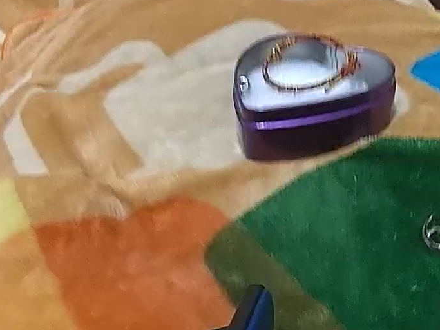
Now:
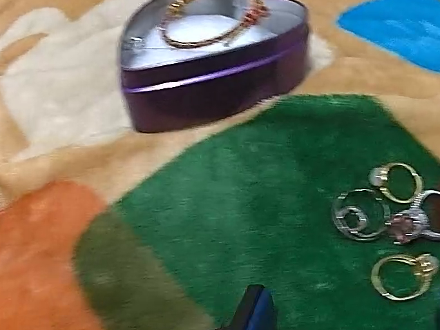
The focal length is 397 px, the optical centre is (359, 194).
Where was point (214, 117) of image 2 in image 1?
[318, 151]
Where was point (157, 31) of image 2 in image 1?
[260, 74]
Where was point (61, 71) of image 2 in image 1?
[166, 102]
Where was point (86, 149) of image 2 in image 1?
[204, 172]
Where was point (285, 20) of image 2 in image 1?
[375, 73]
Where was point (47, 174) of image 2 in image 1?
[169, 191]
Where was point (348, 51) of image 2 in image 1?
[422, 98]
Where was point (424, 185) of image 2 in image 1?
out of view
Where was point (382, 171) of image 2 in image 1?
out of view
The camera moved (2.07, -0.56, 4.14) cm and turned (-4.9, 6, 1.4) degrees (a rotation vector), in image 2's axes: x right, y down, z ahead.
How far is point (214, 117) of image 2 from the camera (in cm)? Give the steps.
Match in image 1: (318, 151)
Lens distortion: too large to triangulate
Estimated depth ≈ 17.0 cm
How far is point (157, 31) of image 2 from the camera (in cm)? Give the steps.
Match in image 1: (260, 74)
Lens distortion: too large to triangulate
Estimated depth ≈ 18.4 cm
